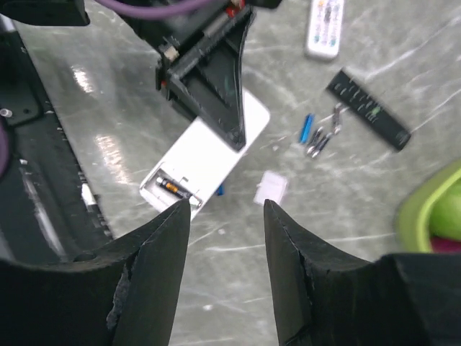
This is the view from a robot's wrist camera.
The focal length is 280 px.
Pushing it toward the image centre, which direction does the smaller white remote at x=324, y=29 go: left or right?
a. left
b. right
a.
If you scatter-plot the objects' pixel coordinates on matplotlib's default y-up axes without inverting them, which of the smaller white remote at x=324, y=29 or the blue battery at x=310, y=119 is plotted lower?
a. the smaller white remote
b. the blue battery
a.
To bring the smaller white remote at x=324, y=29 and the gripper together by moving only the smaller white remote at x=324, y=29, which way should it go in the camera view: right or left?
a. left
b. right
a.
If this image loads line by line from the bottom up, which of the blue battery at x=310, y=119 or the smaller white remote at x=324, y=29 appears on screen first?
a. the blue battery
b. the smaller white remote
a.
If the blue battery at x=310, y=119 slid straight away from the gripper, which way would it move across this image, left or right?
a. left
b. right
b.
